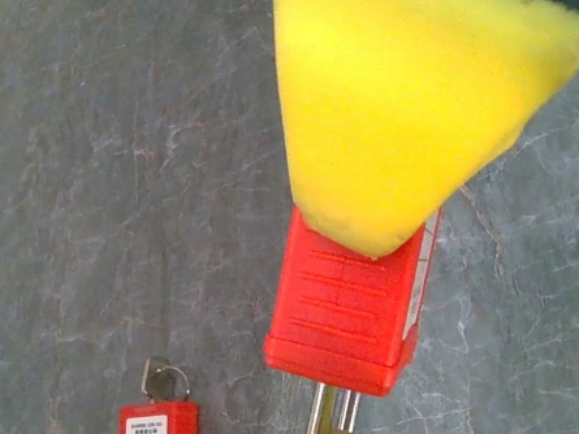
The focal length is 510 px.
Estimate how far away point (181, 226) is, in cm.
32.4
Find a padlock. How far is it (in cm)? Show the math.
Position in the image: (159, 430)
Edge pixels: (120, 425), (197, 428)
Size in pixels = sqrt((197 - 120)^2 + (428 - 425)^2) = 77 px
Real size: about 4.1 cm
Depth = focal length * real size / size in pixels = 510 * 4.1 / 77 = 27.2 cm
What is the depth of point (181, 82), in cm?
36.6
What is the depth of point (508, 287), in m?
0.229
